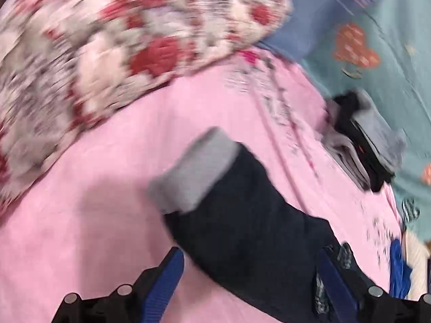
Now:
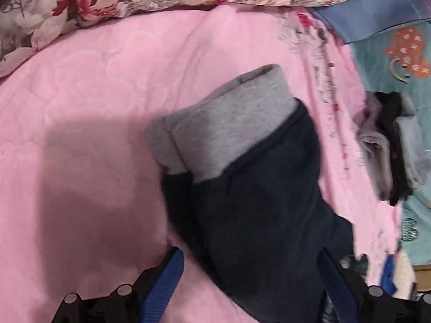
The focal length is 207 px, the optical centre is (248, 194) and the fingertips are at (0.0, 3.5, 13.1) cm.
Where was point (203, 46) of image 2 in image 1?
[169, 120]
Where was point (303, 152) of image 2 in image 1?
[249, 180]
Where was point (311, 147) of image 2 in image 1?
[253, 176]
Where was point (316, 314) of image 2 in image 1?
[310, 299]
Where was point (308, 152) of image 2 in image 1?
[252, 180]
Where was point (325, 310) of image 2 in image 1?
[317, 294]
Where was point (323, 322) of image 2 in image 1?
[317, 304]
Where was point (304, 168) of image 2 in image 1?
[254, 191]
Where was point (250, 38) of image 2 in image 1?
[204, 97]
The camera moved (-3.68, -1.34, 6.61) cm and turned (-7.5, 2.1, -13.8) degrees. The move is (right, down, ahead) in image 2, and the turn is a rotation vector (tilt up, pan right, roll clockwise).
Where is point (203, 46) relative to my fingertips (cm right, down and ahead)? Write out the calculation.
Match in image 1: (169, 120)
Lens distortion: large, but it mostly cancels out here
With the camera's turn undone = (169, 120) rotated by (7.5, -2.1, 13.8) degrees = (180, 67)
Parallax in x = 180 − 203 = -23 px
Pixels from centre = 180 − 248 = -68 px
Depth = (focal length × move right − pixels from centre × move ahead) / parallax = (207 × (-3.68) − (-68) × 6.61) / (-23) = (-761.76 − (-449.48)) / (-23) = -312.28 / (-23) = 13.6 cm
Right of the camera ≈ -3.7 cm
Down from the camera ≈ -12.2 cm
Offset = (right, down, depth) − fingertips = (-3.7, -12.2, 13.6) − (0.0, 3.5, 13.1) = (-3.7, -15.7, 0.5) cm
Would closing now pinch that exact spot? no
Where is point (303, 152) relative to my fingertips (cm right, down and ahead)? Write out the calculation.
Match in image 1: (249, 180)
Lens distortion: small
With the camera's turn undone = (249, 180) rotated by (7.5, -2.1, 13.8) degrees = (248, 152)
Parallax in x = 248 − 303 = -55 px
Pixels from centre = 248 − 248 = 0 px
Depth = (focal length × move right − pixels from centre × move ahead) / parallax = (207 × (-3.68) − 0 × 6.61) / (-55) = (-761.76 − 0) / (-55) = -761.76 / (-55) = 13.9 cm
Right of the camera = (x − centre x) × depth / focal length = (303 − 248) × 13.9 / 207 = 3.7 cm
Down from the camera = (y − centre y) × depth / focal length = (152 − 194) × 13.9 / 207 = -2.8 cm
Offset = (right, down, depth) − fingertips = (3.7, -2.8, 13.9) − (0.0, 3.5, 13.1) = (3.7, -6.3, 0.8) cm
Would closing now pinch that exact spot? no
